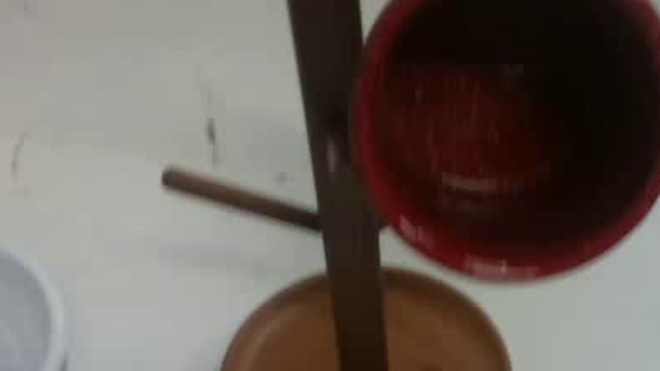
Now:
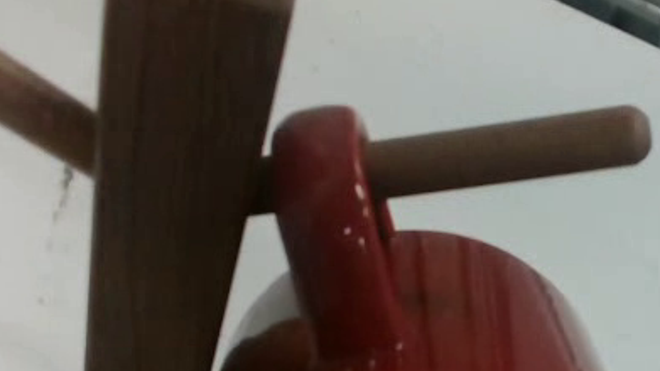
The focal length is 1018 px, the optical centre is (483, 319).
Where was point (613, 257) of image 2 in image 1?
hidden
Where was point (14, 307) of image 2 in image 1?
[211, 223]
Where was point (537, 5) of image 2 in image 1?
out of view
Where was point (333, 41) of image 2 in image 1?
out of view
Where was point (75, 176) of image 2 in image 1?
[213, 130]
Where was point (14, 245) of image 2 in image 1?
hidden
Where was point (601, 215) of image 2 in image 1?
hidden
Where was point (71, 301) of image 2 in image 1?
hidden
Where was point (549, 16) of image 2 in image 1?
out of view
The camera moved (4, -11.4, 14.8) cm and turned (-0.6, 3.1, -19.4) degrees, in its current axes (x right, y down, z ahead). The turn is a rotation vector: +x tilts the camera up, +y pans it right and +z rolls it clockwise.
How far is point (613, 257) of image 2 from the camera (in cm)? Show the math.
In image 1: hidden, so can't triangulate
Depth ≈ 54.7 cm
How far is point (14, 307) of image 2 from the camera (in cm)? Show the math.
In image 1: (211, 223)
Lens distortion: small
Without the rotation = (211, 223) rotated by (0.6, -3.1, 19.4) degrees = (202, 115)
Shift in y = 115 - 307 = -192 px
Pixels from centre = 115 - 319 = -204 px
Depth = (focal length · move down - pixels from centre · move ahead) / shift = (1018 · (-11.4) - (-204) · 14.8) / (-192) = (-11605.2 - (-3019.2)) / (-192) = -8586 / (-192) = 44.7 cm
